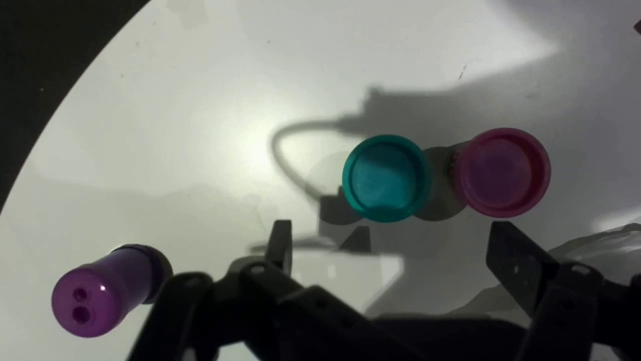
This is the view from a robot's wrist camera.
<question>Set the gripper width for the teal-lidded cup near [387, 178]: how wide is it (inches)?</question>
<answer>2.0</answer>
<question>Compute the norm of the vector from the teal-lidded cup near [387, 178] to the purple bottle near [98, 295]. (in inches)</question>
<answer>7.5</answer>
